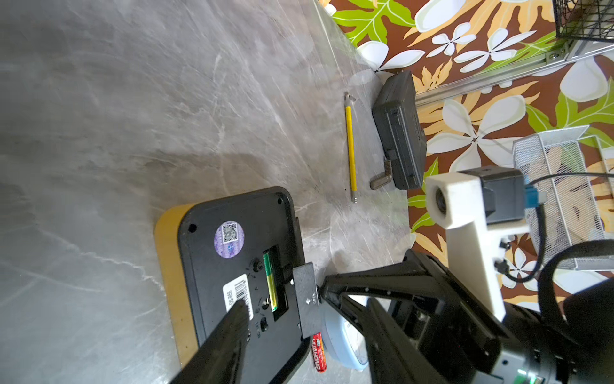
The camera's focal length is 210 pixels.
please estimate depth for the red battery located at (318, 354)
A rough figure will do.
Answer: 26cm
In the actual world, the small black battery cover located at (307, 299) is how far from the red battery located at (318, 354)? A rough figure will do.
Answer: 14cm
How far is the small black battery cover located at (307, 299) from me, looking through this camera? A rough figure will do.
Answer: 17cm
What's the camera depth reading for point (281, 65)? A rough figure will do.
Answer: 26cm
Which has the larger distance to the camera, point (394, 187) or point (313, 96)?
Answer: Point (394, 187)
